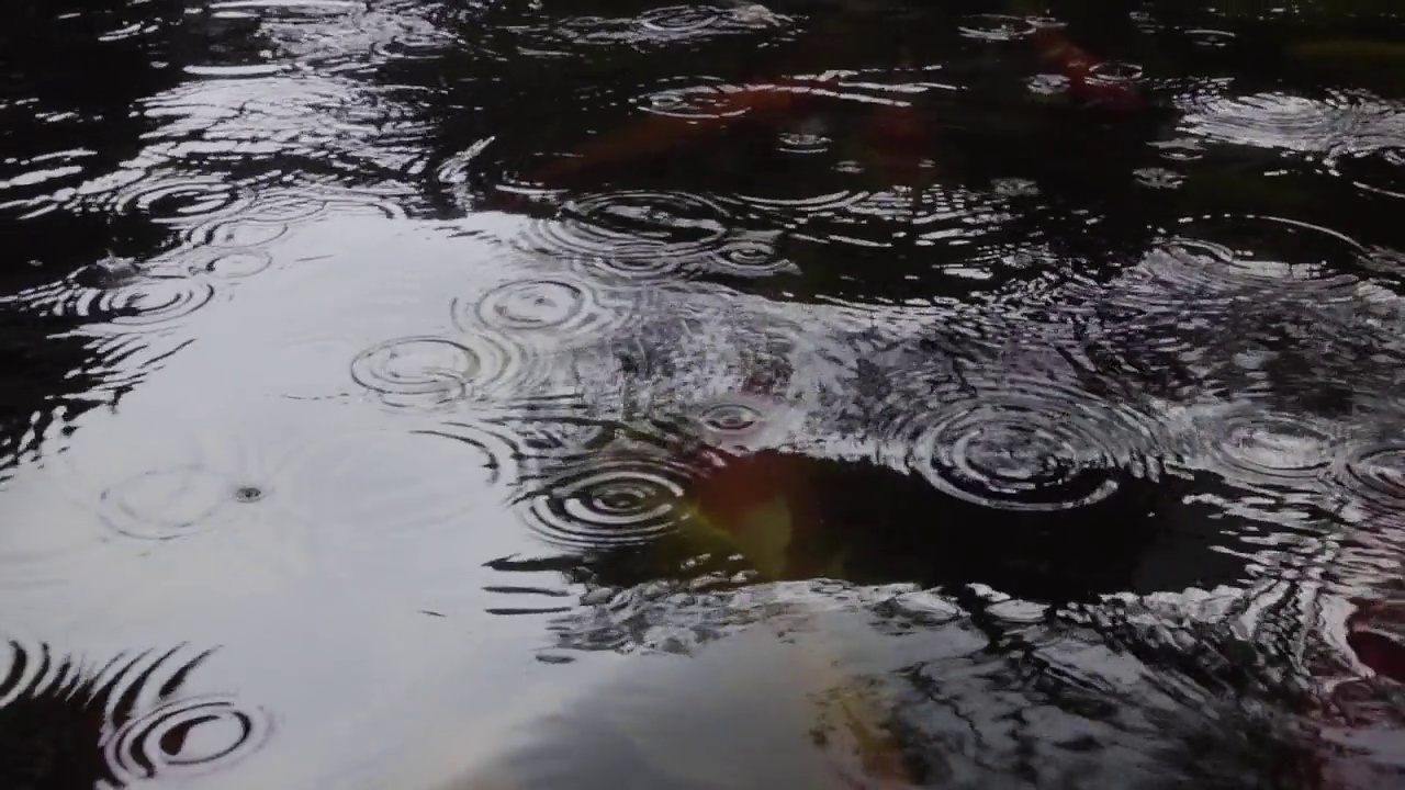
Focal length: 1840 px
Input: Tell me how far it is between the point at 296,482 and the red koi fish at 688,128.
Output: About 1.01 m, straight-line.
Input: Tell me how far it is between the point at 165,634 and the point at 467,459.
Output: About 0.37 m, straight-line.
Input: Tell me the distance from the camera to the red koi fish at 688,128.
Output: Looks like 2.74 m.
